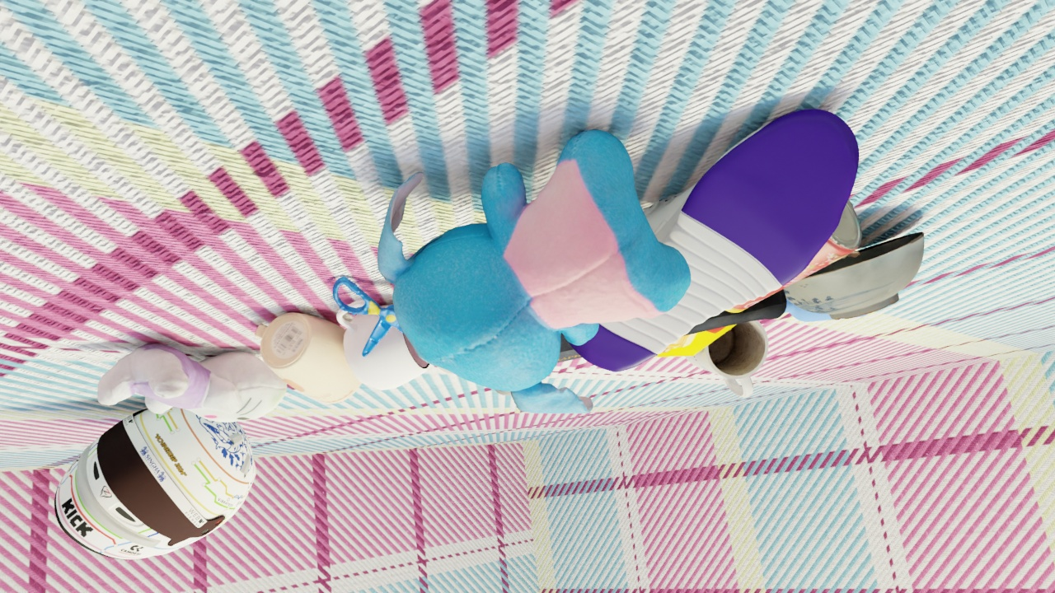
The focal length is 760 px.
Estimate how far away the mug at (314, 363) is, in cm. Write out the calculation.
Opposite edges: (258, 327), (358, 387)
True size ≈ 12.9 cm
Size in the image = √((358 − 258)² + (387 − 327)²) = 117 px
Distance from the camera = focal length × true size ÷ size in the image = 760 × 12.9 ÷ 117 = 83.8 cm
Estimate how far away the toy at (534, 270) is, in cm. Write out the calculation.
Opposite edges: (380, 270), (690, 270)
True size ≈ 20.7 cm
Size in the image = 690 − 380 = 310 px
Distance from the camera = focal length × true size ÷ size in the image = 760 × 20.7 ÷ 310 = 50.7 cm
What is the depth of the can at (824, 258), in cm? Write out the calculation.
Opposite edges: (731, 312), (851, 202)
True size ≈ 13.4 cm
Size in the image = √((851 − 731)² + (312 − 202)²) = 163 px
Distance from the camera = focal length × true size ÷ size in the image = 760 × 13.4 ÷ 163 = 62.5 cm
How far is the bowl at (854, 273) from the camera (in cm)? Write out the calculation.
Opposite edges: (787, 307), (921, 262)
True size ≈ 14.1 cm
Size in the image = √((921 − 787)² + (307 − 262)²) = 141 px
Distance from the camera = focal length × true size ÷ size in the image = 760 × 14.1 ÷ 141 = 76.0 cm
